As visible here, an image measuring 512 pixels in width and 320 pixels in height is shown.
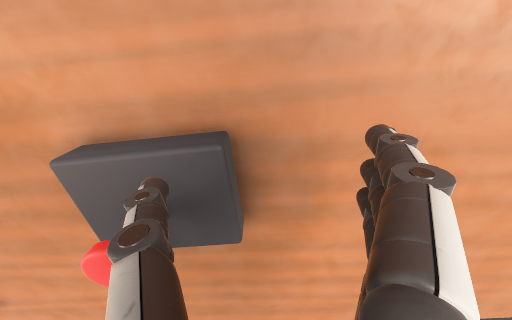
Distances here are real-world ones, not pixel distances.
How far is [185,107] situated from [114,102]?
7.2 centimetres

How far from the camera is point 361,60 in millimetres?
180

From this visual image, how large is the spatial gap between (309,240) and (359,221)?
2.97 inches

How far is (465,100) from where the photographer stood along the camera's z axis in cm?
19.5

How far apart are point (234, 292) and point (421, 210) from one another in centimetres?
38.6

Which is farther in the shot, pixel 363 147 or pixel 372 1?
pixel 363 147

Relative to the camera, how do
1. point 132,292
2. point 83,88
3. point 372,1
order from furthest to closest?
point 83,88 → point 372,1 → point 132,292

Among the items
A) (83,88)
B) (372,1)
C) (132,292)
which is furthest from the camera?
(83,88)

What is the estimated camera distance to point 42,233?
287mm

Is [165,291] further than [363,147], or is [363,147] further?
[363,147]

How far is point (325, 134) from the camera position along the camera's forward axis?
213 mm

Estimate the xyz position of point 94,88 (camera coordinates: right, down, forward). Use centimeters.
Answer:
(-16.1, -7.1, 19.3)

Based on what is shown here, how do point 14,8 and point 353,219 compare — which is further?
point 353,219

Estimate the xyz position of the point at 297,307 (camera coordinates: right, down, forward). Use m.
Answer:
(0.080, 0.284, 0.374)

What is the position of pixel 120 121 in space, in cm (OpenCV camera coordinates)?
(-14.5, -4.1, 20.8)

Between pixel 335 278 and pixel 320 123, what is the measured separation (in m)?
0.279

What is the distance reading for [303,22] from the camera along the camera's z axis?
167 mm

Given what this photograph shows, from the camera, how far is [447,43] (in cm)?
17.3

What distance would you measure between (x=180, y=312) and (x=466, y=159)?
318mm

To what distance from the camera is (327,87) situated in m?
0.191

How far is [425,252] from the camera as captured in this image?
0.042 meters

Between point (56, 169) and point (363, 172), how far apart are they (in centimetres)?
26.5

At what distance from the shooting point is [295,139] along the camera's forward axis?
8.51 inches
